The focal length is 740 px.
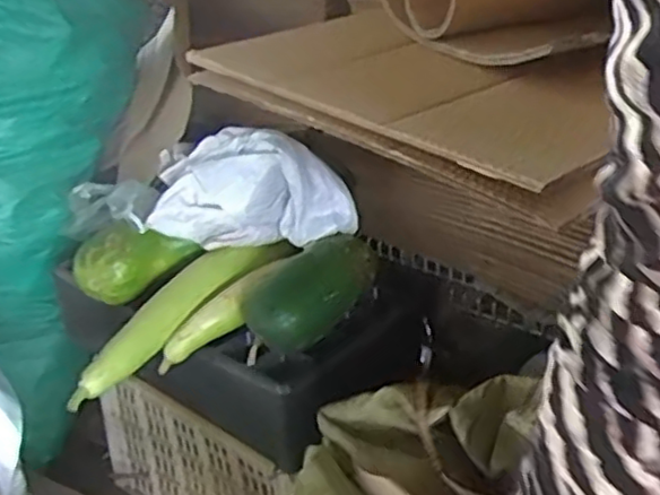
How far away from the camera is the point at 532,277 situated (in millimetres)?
937

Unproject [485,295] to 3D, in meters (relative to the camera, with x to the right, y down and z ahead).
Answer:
(0.207, 0.064, 0.990)

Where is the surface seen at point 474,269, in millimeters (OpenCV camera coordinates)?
(191, 29, 985)

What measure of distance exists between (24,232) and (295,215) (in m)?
0.511

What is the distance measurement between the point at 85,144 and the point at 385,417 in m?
0.839

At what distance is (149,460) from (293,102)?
75.3 centimetres

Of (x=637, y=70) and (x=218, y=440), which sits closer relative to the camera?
(x=637, y=70)

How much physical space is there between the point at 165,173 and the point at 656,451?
34.30 inches

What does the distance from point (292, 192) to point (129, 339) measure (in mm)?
275

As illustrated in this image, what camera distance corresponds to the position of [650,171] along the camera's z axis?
0.717 feet

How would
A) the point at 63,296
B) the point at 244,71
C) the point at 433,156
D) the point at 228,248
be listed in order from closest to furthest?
1. the point at 433,156
2. the point at 244,71
3. the point at 228,248
4. the point at 63,296

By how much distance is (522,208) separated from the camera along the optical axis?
0.472 m

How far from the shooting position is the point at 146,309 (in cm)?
95.4

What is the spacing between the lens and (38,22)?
1177 millimetres

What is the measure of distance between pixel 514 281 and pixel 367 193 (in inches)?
11.51

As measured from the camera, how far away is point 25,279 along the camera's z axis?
124.9cm

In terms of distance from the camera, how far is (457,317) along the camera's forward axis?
161.3cm

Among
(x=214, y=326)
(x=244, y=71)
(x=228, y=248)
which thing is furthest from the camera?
(x=228, y=248)

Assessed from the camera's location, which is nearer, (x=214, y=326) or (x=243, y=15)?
(x=214, y=326)

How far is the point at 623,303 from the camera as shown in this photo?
26.3 cm

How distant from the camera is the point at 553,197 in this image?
1.535 ft

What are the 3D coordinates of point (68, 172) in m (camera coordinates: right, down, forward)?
(-0.471, -0.135, 1.339)
